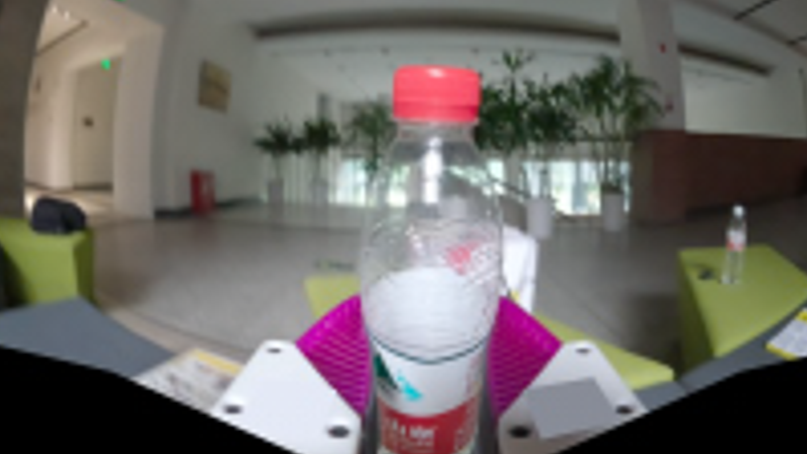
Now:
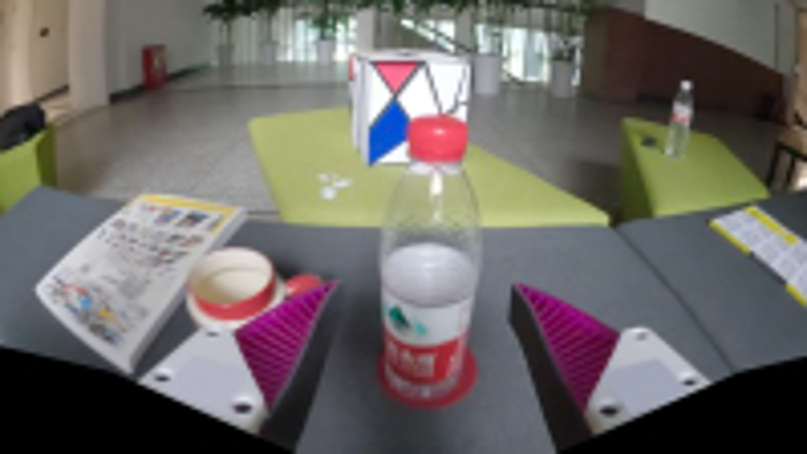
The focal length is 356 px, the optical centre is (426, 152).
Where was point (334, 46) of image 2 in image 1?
[384, 189]
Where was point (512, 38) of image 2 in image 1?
[561, 172]
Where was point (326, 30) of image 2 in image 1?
[376, 173]
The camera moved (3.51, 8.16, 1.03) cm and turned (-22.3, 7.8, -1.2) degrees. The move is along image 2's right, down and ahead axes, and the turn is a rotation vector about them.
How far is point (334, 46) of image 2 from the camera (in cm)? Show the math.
Same point in image 1: (384, 189)
Lens distortion: small
With the camera's turn undone = (384, 189) rotated by (22.3, -7.8, 1.2) degrees = (331, 45)
Parallax in x = 331 − 334 = -3 px, too small to triangulate
Depth by eye ≈ 541.7 cm
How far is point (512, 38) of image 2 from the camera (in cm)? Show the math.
Same point in image 1: (561, 172)
Lens distortion: small
With the camera's turn undone = (561, 172) rotated by (22.3, -7.8, 1.2) degrees = (514, 33)
Parallax in y = 33 − 38 = -5 px, too small to triangulate
Depth by eye ≈ 492.5 cm
